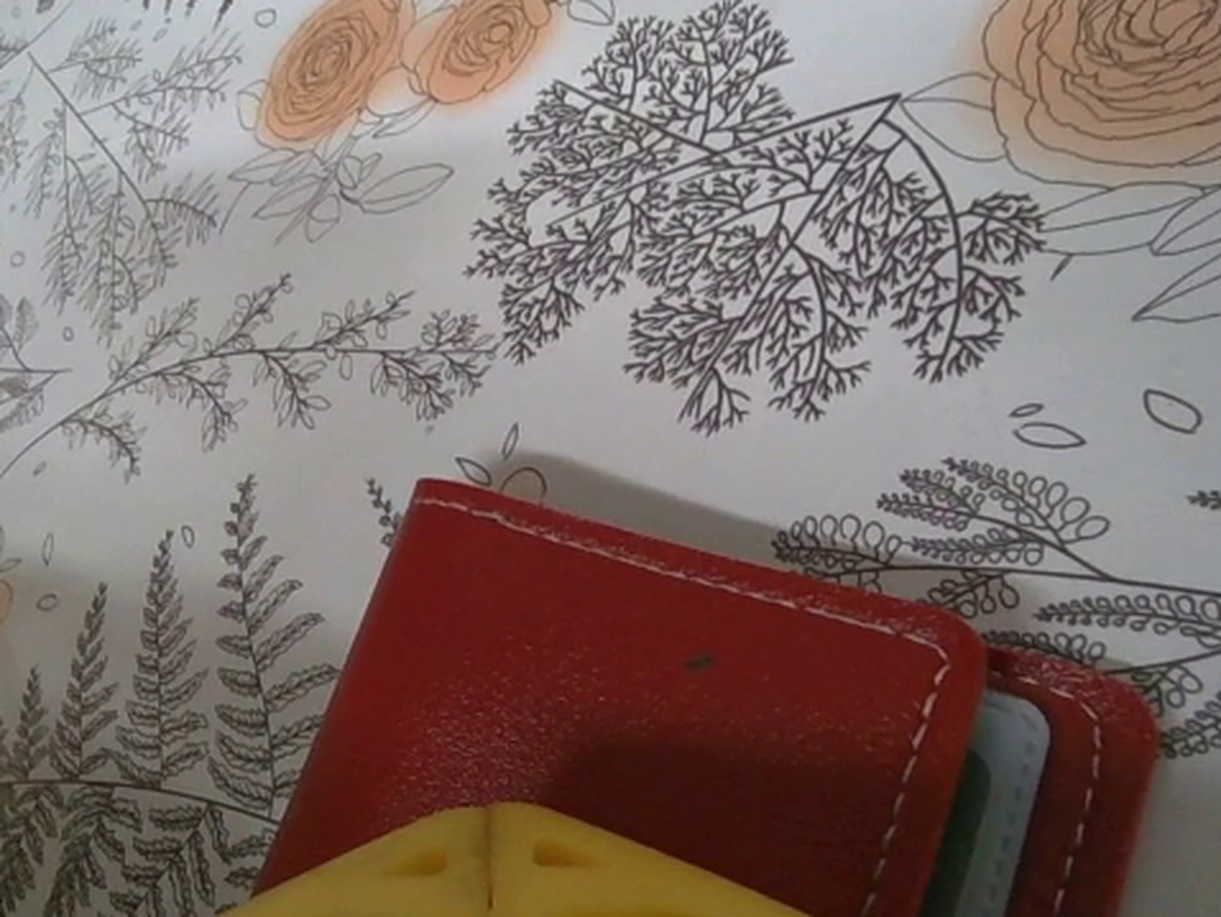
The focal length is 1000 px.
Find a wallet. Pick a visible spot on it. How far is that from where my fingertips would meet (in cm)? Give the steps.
Where the fingertips would meet: pixel (492, 859), depth ≈ 9.3 cm
Wallet: pixel (816, 742), depth ≈ 8.2 cm
Forward = object depth − fingertip depth = 8.2 − 9.3 = -1.1 cm
Right of the fingertips ≈ 2.7 cm
Down from the fingertips ≈ -1.4 cm
Total distance = √(forward² + right² + down²) = √((-1.1)² + 2.7² + (-1.4)²) = 3.2 cm
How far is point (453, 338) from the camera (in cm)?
13.0
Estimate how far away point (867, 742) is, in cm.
8.0
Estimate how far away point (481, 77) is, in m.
0.145
